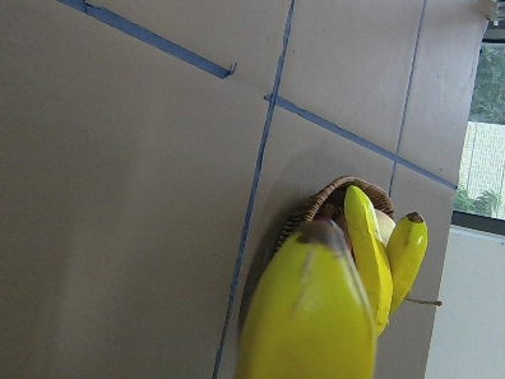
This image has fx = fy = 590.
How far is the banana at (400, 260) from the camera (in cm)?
70.1
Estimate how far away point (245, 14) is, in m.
0.553
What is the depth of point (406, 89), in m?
0.927
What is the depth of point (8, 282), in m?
0.374
